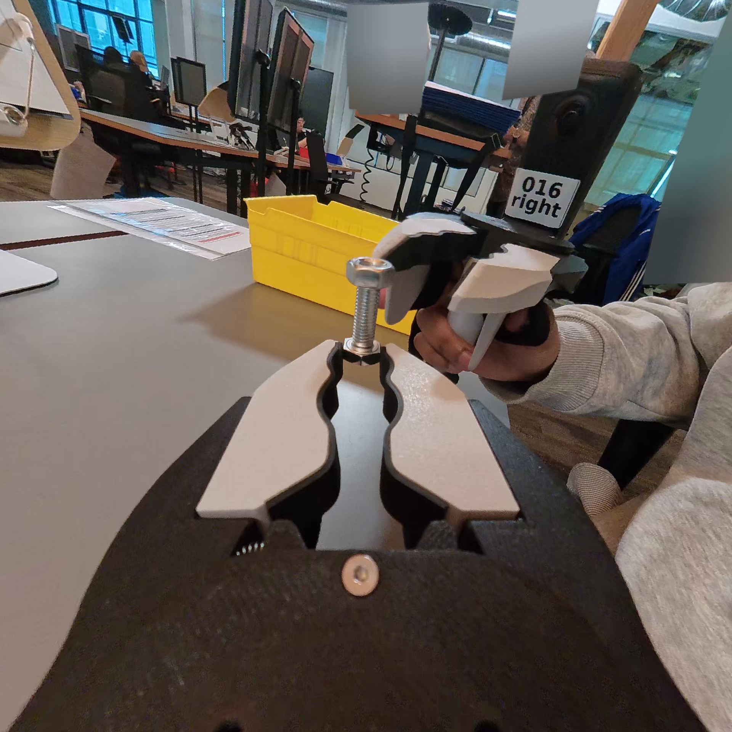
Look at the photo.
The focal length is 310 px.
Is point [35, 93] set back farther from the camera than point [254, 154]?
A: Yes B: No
B
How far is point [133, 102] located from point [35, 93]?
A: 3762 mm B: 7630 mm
A
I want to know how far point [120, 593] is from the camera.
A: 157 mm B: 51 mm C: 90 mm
B
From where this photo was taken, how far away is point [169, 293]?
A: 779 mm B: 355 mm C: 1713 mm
B
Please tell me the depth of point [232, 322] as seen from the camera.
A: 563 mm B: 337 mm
B
